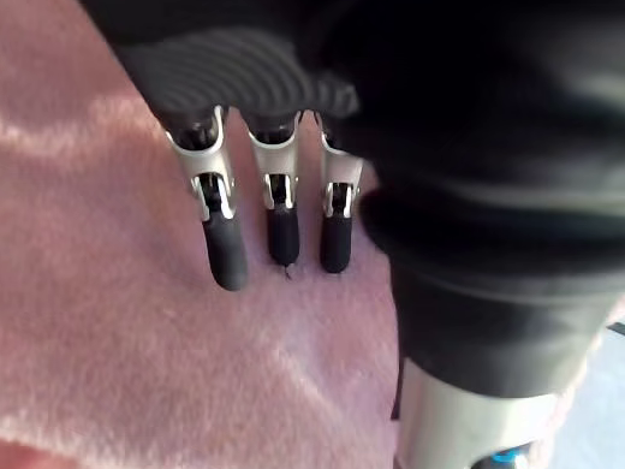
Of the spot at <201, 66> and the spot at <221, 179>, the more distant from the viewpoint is the spot at <221, 179>.
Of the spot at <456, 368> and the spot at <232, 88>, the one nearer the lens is the spot at <456, 368>.
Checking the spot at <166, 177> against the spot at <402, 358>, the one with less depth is the spot at <402, 358>.
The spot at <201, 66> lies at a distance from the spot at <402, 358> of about 6.9 centimetres.
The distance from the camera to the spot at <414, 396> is 6.0 centimetres.
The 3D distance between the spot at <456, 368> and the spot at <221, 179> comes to 9.1 centimetres.
